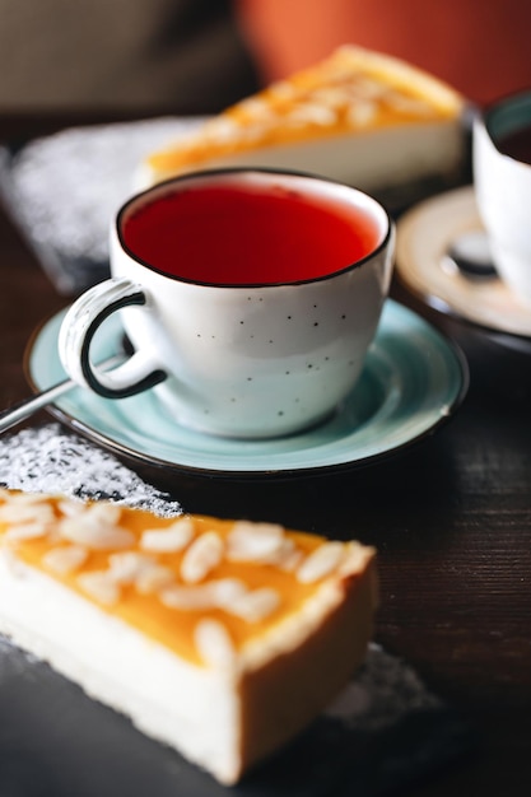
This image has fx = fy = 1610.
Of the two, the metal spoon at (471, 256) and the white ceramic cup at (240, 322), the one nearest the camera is the white ceramic cup.
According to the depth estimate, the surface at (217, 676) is 41 cm from the camera.
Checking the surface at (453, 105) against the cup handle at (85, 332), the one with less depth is the cup handle at (85, 332).
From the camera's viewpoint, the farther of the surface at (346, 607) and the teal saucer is the teal saucer.
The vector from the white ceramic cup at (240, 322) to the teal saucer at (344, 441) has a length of 5 cm.
